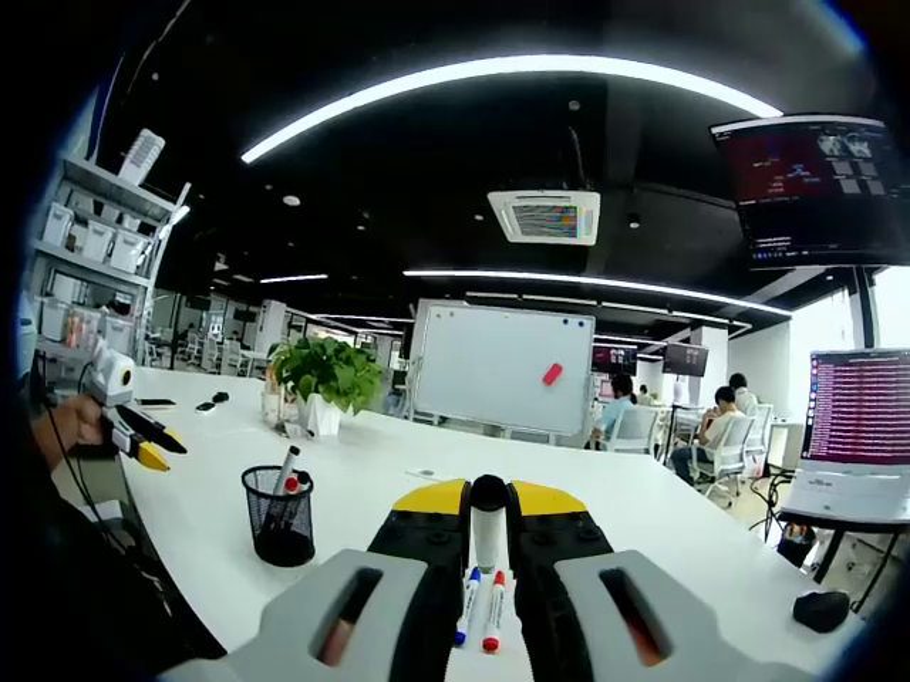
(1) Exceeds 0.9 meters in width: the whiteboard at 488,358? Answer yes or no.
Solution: no
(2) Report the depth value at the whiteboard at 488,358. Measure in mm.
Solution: 1525 millimeters
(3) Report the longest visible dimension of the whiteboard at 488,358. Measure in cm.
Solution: 88 centimeters
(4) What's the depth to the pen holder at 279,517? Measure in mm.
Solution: 221 millimeters
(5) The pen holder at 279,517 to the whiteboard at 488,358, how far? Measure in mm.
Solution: 1335 millimeters
